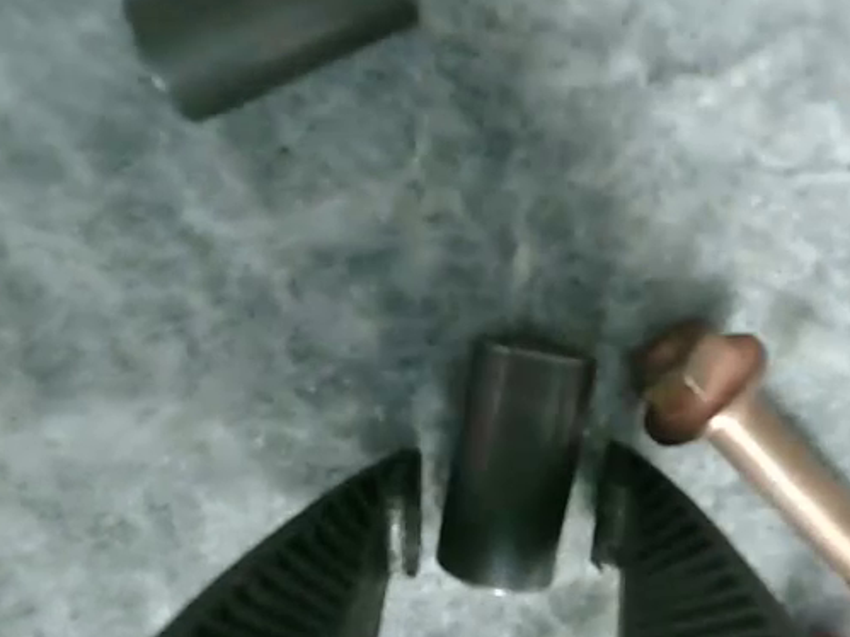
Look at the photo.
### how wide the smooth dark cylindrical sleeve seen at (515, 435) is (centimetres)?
around 2.0 centimetres

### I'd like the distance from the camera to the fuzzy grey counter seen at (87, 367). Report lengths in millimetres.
around 131 millimetres

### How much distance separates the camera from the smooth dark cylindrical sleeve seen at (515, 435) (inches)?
around 4.8 inches

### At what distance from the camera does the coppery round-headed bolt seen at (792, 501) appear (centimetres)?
around 13.1 centimetres

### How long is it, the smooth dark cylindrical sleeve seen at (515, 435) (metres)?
around 0.042 metres

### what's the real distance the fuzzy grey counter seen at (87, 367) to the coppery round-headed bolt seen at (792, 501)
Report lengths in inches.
around 4.8 inches

